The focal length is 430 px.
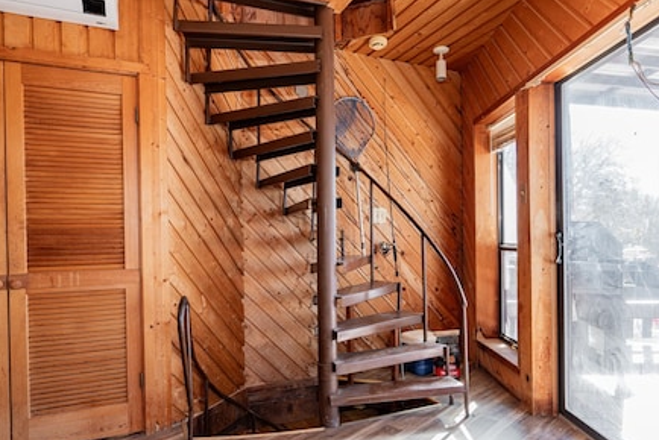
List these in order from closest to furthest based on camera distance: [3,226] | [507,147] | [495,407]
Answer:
[3,226], [495,407], [507,147]

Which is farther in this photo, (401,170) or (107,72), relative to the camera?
(401,170)

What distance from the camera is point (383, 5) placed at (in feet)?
10.2

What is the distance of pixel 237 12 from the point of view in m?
3.25

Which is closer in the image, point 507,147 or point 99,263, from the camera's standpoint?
point 99,263

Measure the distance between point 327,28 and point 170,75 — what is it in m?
1.05

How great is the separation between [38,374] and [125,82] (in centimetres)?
181

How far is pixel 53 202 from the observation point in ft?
8.32

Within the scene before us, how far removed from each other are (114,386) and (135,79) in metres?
1.90

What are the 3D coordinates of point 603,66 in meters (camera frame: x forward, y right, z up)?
(2.53, 1.60, 0.89)

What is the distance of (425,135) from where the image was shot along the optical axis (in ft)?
13.5

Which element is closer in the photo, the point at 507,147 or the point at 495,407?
the point at 495,407

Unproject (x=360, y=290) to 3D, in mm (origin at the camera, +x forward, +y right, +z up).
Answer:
(2947, 216, -490)

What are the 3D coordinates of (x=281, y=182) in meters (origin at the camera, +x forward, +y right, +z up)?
(3.36, -0.37, 0.28)

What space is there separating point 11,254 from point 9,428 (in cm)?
99

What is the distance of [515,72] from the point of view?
3139mm

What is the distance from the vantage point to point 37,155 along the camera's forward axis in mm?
2527

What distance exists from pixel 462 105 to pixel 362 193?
1372 millimetres

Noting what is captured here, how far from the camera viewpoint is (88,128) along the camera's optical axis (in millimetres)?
2624

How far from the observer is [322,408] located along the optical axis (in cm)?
273

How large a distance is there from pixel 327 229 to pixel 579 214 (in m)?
1.62

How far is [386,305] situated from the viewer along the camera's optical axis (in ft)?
12.8

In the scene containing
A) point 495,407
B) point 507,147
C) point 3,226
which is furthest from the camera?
point 507,147
